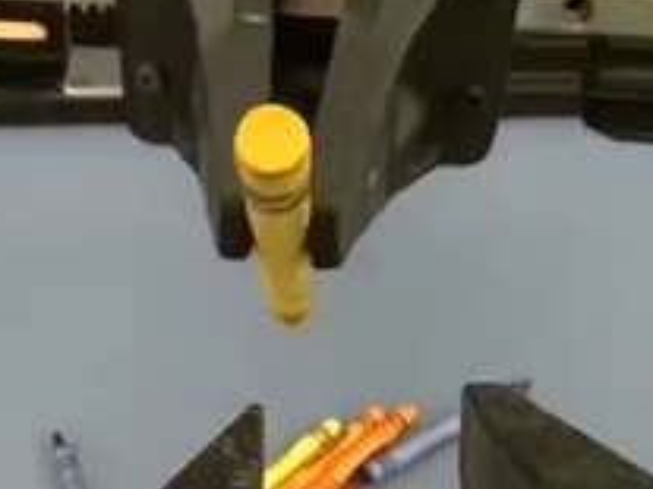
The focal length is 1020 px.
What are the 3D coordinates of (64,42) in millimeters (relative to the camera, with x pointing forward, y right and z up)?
(219, -57, 44)

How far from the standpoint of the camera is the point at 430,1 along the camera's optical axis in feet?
0.57

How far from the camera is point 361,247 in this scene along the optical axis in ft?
1.71

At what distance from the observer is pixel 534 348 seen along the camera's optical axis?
470 mm

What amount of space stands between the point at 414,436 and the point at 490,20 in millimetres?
260

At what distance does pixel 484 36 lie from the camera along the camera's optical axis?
0.19 m

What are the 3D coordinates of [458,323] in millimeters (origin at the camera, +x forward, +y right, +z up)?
(480, 60, -37)

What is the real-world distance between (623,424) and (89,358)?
0.23 m

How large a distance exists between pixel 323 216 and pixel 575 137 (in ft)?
1.61

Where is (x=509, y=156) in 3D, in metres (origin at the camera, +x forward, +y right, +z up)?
(0.590, 0.102, 0.050)

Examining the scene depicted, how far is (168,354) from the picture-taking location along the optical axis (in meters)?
0.46

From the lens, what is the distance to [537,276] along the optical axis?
20.05 inches

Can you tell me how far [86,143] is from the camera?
0.58 meters

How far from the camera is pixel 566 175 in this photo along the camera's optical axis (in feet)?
1.90

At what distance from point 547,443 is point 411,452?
0.33 metres

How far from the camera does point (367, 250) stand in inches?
20.38

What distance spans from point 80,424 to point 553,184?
29.2 cm
